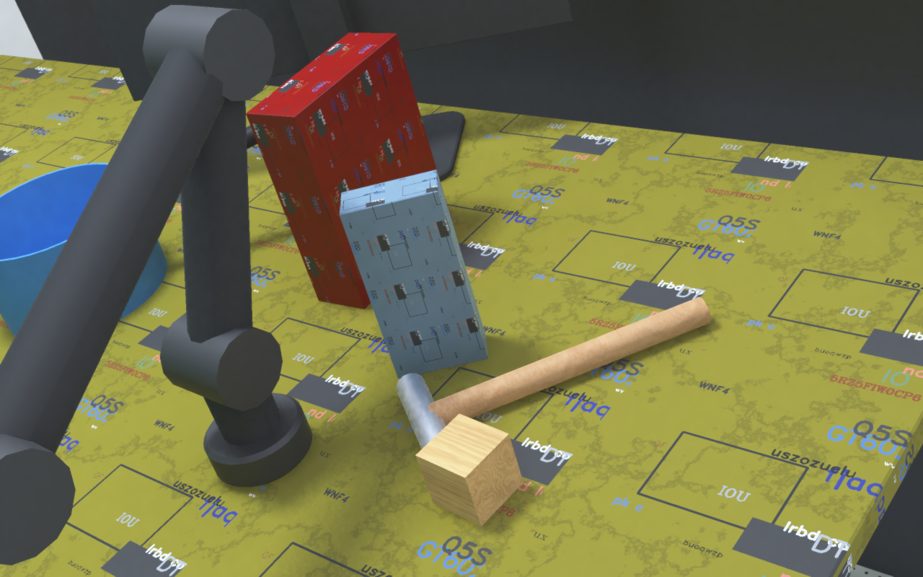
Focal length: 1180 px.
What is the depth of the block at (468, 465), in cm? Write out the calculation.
Physical size ≈ 7.5 cm
Edges: (436, 434), (505, 500)
Apparent size = √((505 - 436)² + (500 - 434)²) = 95 px
Distance = focal length · physical size / apparent size = 1180 · 7.5 / 95 = 93.2 cm
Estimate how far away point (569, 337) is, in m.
1.088
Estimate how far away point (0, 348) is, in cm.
132.7
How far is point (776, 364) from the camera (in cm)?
98.8
